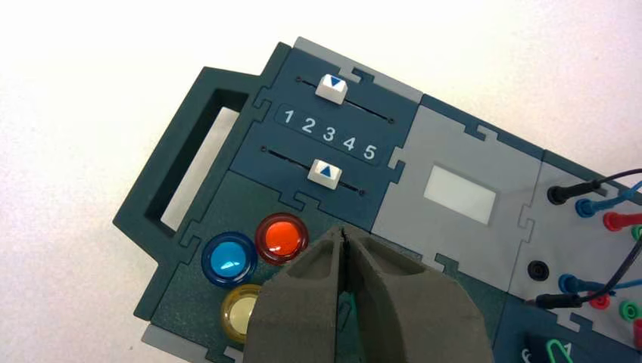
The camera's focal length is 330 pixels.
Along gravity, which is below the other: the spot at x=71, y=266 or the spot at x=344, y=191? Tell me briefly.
The one that's lower is the spot at x=71, y=266.
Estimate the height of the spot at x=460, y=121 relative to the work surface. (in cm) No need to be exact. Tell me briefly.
Relative to the work surface, the height of the spot at x=460, y=121 is 9 centimetres.
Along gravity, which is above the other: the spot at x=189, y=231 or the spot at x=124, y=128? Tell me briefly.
The one that's higher is the spot at x=189, y=231.
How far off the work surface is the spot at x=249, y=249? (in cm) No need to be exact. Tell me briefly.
Measured up from the work surface, the spot at x=249, y=249 is at 9 centimetres.
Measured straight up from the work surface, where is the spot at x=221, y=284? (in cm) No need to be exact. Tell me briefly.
Measured up from the work surface, the spot at x=221, y=284 is at 9 centimetres.
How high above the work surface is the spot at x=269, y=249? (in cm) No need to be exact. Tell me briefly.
Relative to the work surface, the height of the spot at x=269, y=249 is 9 centimetres.
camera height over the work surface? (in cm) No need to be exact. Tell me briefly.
The camera is 29 centimetres above the work surface.
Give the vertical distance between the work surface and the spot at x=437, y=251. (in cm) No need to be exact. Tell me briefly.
The spot at x=437, y=251 is 8 centimetres above the work surface.
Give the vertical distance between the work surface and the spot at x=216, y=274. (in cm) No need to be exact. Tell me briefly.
Relative to the work surface, the height of the spot at x=216, y=274 is 9 centimetres.
